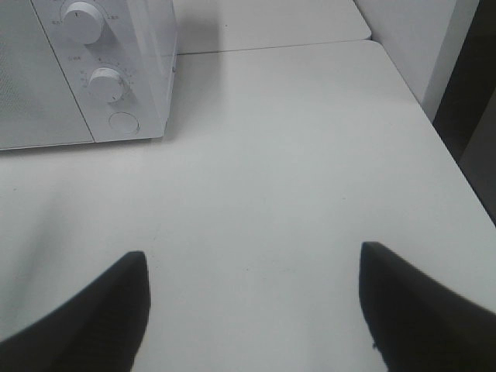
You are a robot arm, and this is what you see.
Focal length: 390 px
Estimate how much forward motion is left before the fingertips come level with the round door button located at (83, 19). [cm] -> approximately 30.9 cm
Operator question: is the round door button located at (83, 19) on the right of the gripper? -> no
